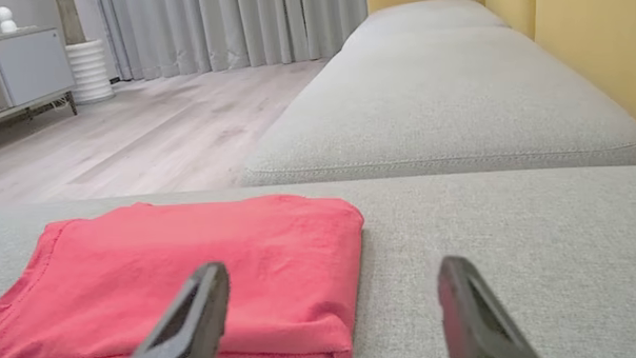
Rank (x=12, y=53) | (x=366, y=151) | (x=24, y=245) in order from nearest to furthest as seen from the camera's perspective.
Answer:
1. (x=24, y=245)
2. (x=366, y=151)
3. (x=12, y=53)

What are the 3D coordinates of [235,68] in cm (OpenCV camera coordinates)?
(-60.4, -79.8, 393.3)

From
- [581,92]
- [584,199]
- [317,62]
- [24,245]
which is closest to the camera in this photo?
[584,199]

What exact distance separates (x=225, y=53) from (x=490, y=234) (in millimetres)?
3806

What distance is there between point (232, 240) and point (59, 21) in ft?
12.218

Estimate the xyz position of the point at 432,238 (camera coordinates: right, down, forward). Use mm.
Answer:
(76, 40, 343)

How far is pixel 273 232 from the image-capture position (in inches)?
11.76

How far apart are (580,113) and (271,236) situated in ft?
1.758

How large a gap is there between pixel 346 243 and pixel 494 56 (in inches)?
33.35

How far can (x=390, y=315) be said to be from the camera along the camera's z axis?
0.899 ft

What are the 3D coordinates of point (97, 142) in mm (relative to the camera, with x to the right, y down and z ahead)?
(-1003, -161, 2408)

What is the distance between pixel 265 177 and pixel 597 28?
674 mm

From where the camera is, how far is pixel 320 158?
68.3 centimetres

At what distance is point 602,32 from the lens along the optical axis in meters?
0.906

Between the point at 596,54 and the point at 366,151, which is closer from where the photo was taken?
the point at 366,151

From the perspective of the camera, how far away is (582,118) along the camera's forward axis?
26.00 inches

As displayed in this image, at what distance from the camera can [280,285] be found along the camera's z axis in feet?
0.876

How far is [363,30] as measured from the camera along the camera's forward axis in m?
2.130

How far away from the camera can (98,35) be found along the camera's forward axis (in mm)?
4027

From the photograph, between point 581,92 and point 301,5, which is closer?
point 581,92

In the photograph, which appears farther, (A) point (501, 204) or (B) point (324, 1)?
(B) point (324, 1)

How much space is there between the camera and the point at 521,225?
1.136 ft

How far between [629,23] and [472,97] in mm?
272
